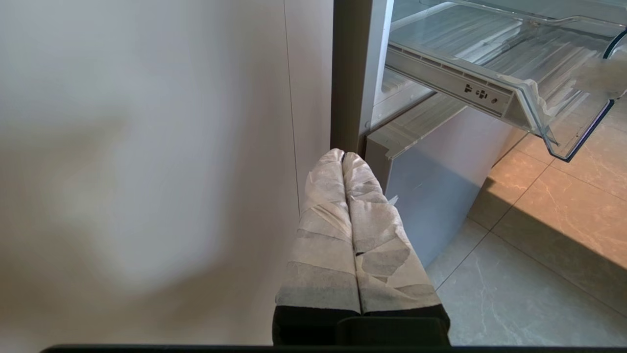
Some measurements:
I want to know how far the surface at (x=298, y=65) is from the camera. Reply in plain English. That's 341mm.
For this image, is the surface at (x=585, y=25) less than 1000mm away from the camera? Yes or no? Yes
Can you measure the surface at (x=92, y=209) to the surface at (x=585, y=25)? Reply in plain English. About 872mm.
Depth of the surface at (x=92, y=209) from the viewer? Reply in plain English. Roughly 258mm.
I want to know how far the surface at (x=576, y=321) is from the camera. Reply in plain English. Estimated at 1025mm.
the depth at the surface at (x=474, y=307)? Reply in plain English. Somewhere near 1062mm.
Find the distance between the surface at (x=576, y=321) and the surface at (x=298, y=65). Reply in plain English. Looks like 1251mm.
Need the farther of the surface at (x=588, y=282) and the surface at (x=386, y=125) from the camera. Reply in plain English. My answer is the surface at (x=588, y=282).
